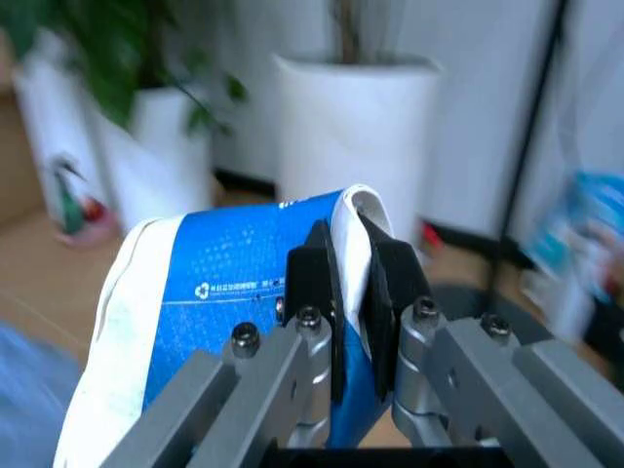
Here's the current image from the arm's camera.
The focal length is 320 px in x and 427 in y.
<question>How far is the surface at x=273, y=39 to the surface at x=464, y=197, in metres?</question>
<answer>0.846</answer>
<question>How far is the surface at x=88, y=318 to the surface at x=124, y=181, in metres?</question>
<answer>0.351</answer>
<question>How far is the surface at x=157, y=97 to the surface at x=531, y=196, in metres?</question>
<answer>1.214</answer>
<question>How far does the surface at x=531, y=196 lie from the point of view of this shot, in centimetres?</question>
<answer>101.4</answer>
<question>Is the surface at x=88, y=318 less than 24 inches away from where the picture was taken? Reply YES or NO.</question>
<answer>NO</answer>
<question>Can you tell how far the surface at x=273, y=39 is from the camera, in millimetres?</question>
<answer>1238</answer>
